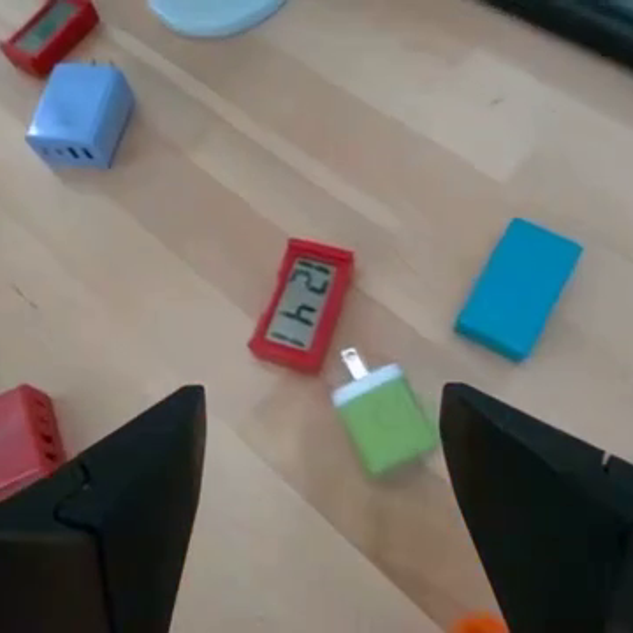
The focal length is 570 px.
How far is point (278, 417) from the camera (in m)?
0.272
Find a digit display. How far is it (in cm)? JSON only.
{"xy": [296, 322], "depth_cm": 27.6}
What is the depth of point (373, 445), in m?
0.230
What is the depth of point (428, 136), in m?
0.316
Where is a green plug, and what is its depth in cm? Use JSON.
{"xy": [373, 401], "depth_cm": 23.5}
